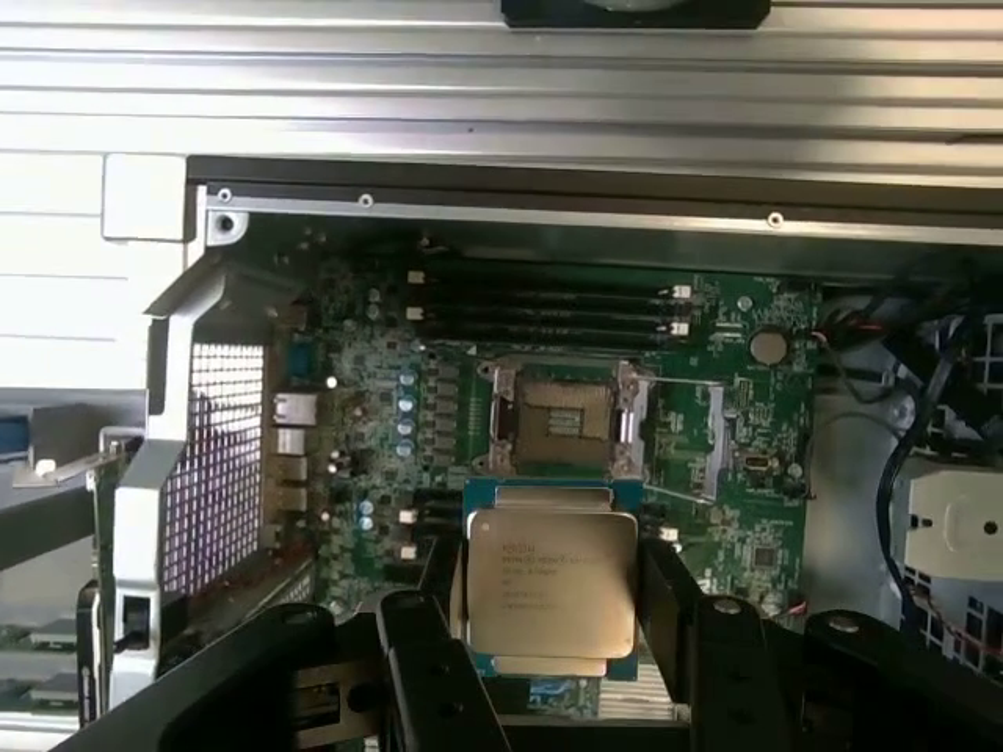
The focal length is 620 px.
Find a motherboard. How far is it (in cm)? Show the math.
Position in the image: (433, 368)
Edges: (273, 420), (806, 444)
Size in pixels = √((806 - 273)² + (444 - 420)²) = 534 px
Real size ≈ 30.3 cm
Distance = focal length · real size / size in pixels = 620 · 30.3 / 534 = 35.2 cm
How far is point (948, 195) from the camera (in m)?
0.202
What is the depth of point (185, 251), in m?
0.218
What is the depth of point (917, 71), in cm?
36.3
